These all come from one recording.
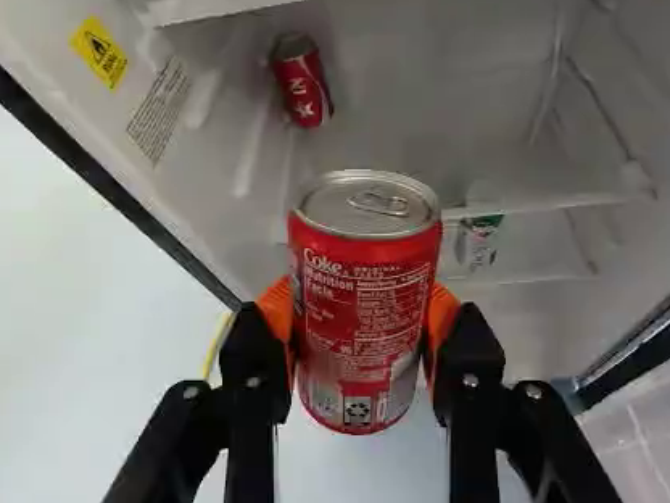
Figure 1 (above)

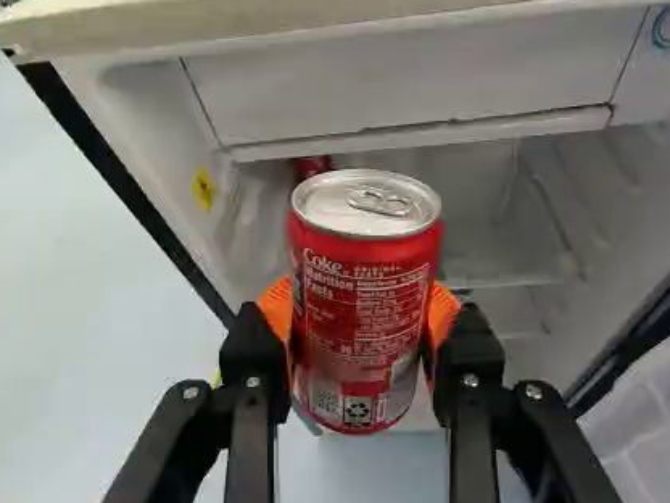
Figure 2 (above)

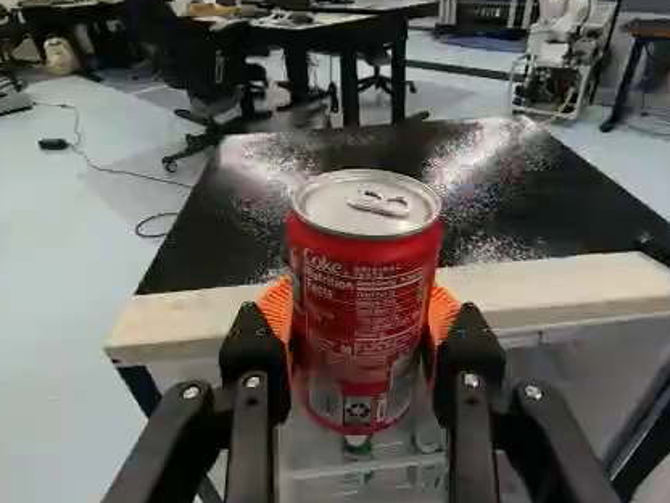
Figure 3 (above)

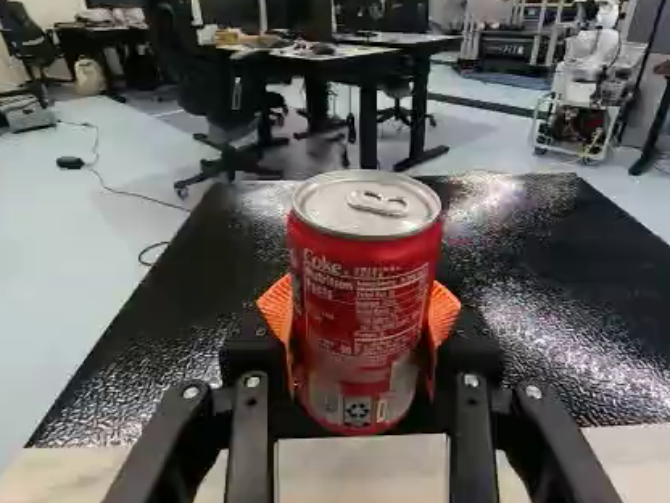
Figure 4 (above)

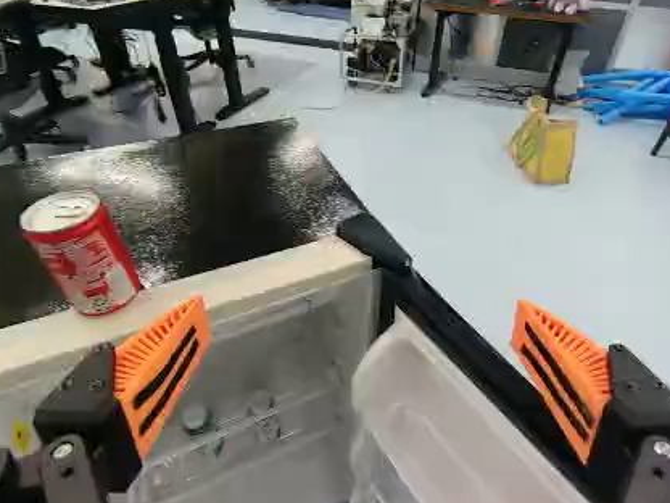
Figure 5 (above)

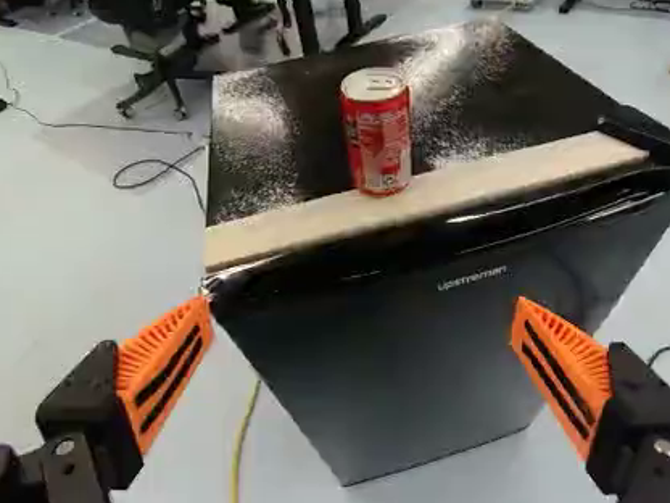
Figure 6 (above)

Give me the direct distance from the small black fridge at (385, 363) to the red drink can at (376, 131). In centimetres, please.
28.0
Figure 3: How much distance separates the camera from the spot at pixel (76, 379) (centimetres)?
120.7
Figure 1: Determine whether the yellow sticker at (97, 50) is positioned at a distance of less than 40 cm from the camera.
yes
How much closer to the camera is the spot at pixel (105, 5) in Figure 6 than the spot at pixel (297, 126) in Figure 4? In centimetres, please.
166.0
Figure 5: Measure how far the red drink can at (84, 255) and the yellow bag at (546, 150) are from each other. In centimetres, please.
208.8
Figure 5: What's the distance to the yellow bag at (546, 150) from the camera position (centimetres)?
188.1
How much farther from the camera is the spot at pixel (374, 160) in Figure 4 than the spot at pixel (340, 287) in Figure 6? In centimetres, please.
185.7
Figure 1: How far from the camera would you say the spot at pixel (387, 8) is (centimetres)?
47.8
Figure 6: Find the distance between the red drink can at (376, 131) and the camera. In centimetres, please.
30.4
